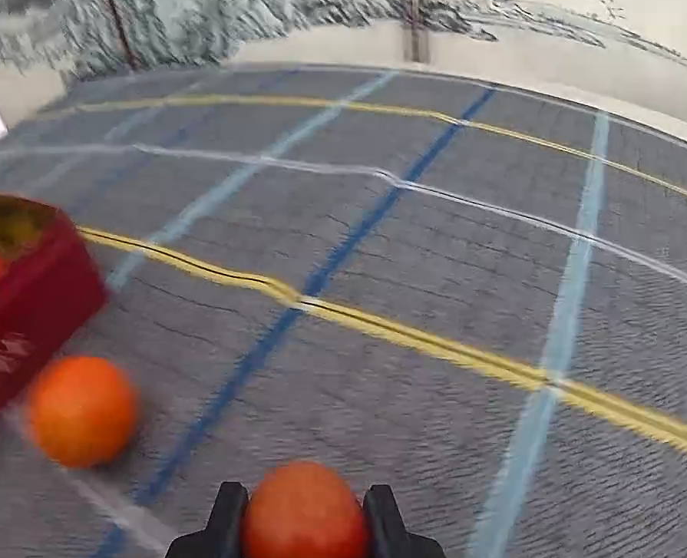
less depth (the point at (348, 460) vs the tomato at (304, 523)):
The tomato at (304, 523)
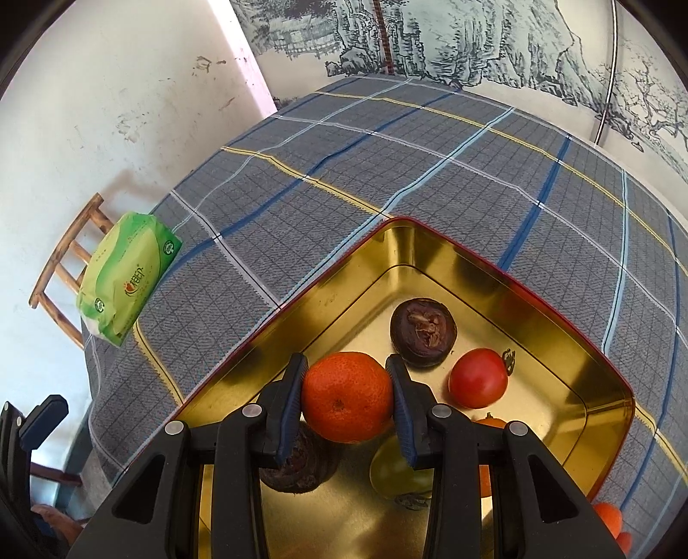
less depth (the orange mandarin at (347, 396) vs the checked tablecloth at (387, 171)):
The orange mandarin
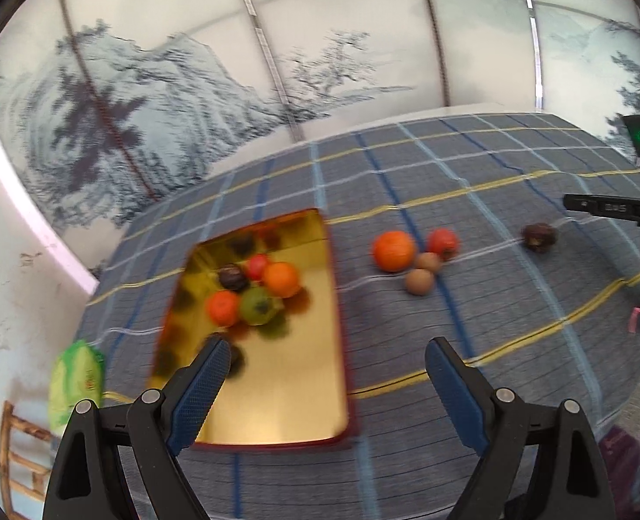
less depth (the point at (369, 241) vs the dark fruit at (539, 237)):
The dark fruit at (539, 237)
